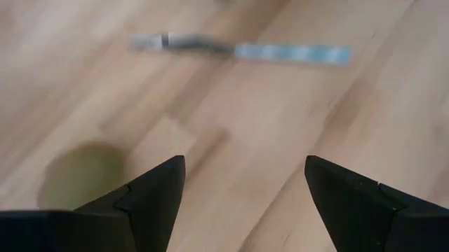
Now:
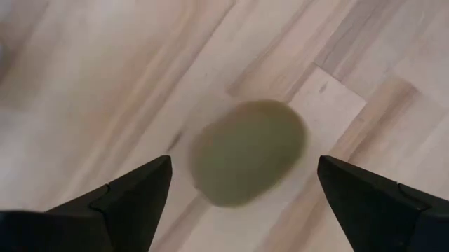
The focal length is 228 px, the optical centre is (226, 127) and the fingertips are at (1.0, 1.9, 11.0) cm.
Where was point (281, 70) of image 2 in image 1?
[139, 115]
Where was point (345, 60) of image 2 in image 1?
[186, 107]
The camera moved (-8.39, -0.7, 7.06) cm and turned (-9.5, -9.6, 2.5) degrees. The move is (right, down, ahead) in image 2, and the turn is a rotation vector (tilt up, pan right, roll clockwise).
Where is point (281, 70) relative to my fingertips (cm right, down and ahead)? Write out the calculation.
In image 1: (139, 115)
Lens distortion: small
Without the rotation = (139, 115) rotated by (9.5, 9.6, -2.5) degrees = (178, 81)
Disparity in x = 178 - 281 = -103 px
Pixels from centre = 178 - 226 = -48 px
Depth = (focal length · move right - pixels from centre · move ahead) / disparity = (228 · (-8.39) - (-48) · 7.06) / (-103) = (-1912.92 - (-338.88)) / (-103) = -1574.04 / (-103) = 15.3 cm
Right of the camera = (x - centre x) · depth / focal length = (281 - 226) · 15.3 / 228 = 3.7 cm
Down from the camera = (y - centre y) · depth / focal length = (70 - 127) · 15.3 / 228 = -3.8 cm
From the fingertips = (right, down, depth) - fingertips = (3.7, -3.8, 15.3) - (1.0, 1.9, 11.0) = (2.7, -5.7, 4.3) cm
Between the fingers? no
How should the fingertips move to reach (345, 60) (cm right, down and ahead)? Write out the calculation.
In image 1: (186, 107)
Lens distortion: small
Without the rotation = (186, 107) rotated by (9.5, 9.6, -2.5) degrees = (222, 70)
Disparity in x = 222 - 345 = -123 px
Pixels from centre = 222 - 226 = -4 px
Depth = (focal length · move right - pixels from centre · move ahead) / disparity = (228 · (-8.39) - (-4) · 7.06) / (-123) = (-1912.92 - (-28.24)) / (-123) = -1884.68 / (-123) = 15.3 cm
Right of the camera ≈ 8.1 cm
Down from the camera ≈ -4.6 cm
From the fingertips = (right, down, depth) - fingertips = (8.1, -4.6, 15.3) - (1.0, 1.9, 11.0) = (7.1, -6.5, 4.3) cm
Between the fingers? no
